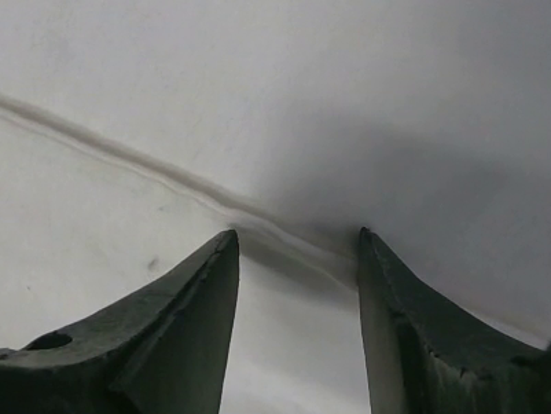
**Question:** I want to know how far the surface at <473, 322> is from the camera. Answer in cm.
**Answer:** 8.5 cm

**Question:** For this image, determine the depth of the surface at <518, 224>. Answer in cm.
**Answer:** 13.2 cm

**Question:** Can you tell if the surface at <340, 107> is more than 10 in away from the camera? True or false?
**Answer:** False

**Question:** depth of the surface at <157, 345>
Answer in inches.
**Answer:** 3.1 in

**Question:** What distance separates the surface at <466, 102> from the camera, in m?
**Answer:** 0.120 m

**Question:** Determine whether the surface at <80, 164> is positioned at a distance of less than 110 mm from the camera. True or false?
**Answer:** False

